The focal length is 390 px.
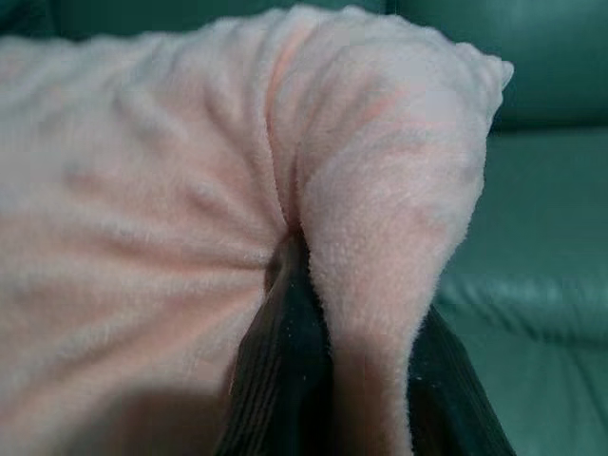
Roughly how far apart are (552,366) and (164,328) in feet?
1.18

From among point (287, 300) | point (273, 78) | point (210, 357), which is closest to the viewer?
point (287, 300)

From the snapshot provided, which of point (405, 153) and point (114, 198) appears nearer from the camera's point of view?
point (405, 153)

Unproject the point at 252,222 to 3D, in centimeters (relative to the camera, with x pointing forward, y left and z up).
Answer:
(10.2, 1.4, 0.0)

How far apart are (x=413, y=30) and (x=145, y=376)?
11.8 centimetres

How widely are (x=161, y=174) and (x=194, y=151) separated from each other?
0.01m

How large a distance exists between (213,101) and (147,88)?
0.03 m

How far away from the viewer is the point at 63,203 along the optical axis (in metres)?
0.09

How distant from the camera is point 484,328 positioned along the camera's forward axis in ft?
1.21

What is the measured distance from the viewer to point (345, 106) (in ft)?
0.29

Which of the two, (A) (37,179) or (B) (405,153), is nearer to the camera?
(B) (405,153)

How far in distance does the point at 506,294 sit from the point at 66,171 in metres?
0.39

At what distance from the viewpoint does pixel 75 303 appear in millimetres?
87

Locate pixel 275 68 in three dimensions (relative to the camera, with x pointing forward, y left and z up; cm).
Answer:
(11.3, 0.9, 4.5)

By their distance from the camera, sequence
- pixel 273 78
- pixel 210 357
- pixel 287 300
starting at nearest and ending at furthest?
pixel 287 300 → pixel 210 357 → pixel 273 78

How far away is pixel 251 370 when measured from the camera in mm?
61

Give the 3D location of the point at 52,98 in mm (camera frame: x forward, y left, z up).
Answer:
(128, 84, 42)

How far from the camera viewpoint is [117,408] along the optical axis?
81mm

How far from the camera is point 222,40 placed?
124 millimetres

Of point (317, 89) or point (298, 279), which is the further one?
point (317, 89)

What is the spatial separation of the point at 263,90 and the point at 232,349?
6.9cm

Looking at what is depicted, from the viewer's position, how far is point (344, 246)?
0.07 m

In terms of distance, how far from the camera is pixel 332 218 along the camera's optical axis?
0.07 meters
